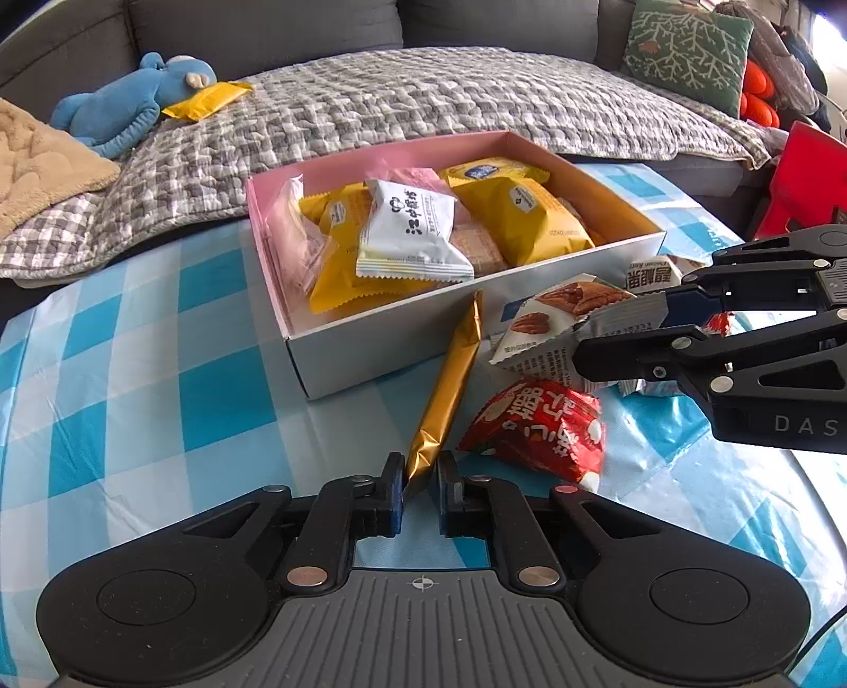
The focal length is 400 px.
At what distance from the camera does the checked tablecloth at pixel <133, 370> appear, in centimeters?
About 20.5 centimeters.
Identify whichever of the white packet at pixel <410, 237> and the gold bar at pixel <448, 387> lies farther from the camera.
I'd go with the white packet.
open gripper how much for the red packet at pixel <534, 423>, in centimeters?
3.8 centimeters wide.
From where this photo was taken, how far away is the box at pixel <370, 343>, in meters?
Somewhere near 0.182 meters.
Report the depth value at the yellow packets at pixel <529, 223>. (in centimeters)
Around 22.6 centimeters.
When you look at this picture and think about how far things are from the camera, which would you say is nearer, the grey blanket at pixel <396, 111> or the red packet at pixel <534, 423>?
That's the red packet.
